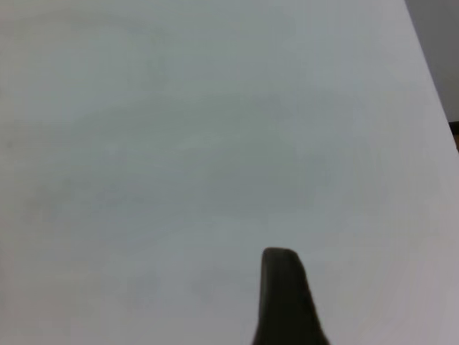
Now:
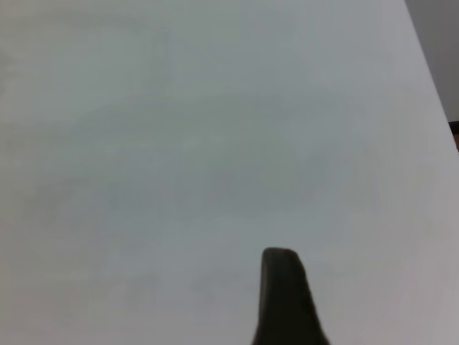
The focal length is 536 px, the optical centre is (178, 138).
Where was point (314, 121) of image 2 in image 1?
[314, 121]
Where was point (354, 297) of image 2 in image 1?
[354, 297]
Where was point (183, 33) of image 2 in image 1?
[183, 33]
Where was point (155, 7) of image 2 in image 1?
[155, 7]
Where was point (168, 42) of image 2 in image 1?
[168, 43]
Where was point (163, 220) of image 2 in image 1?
[163, 220]
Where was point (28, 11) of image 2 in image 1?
[28, 12]
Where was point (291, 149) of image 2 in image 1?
[291, 150]
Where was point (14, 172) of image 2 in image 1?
[14, 172]
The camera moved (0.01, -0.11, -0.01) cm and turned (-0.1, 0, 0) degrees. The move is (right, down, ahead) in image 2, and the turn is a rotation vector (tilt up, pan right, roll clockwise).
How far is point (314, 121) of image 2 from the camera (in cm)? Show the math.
In image 1: (314, 121)
Lens distortion: small
Without the rotation = (314, 121) rotated by (0.1, 0, 0) degrees = (314, 120)
Shift in y = 120 − 121 = -1 px, too small to triangulate
Depth by eye ≈ 54.0 cm
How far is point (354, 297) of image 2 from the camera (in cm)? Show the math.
In image 1: (354, 297)
Lens distortion: small
Without the rotation = (354, 297) rotated by (0.1, 0, 0) degrees = (354, 296)
Shift in y = 296 − 297 = -1 px, too small to triangulate
Depth by eye ≈ 45.6 cm
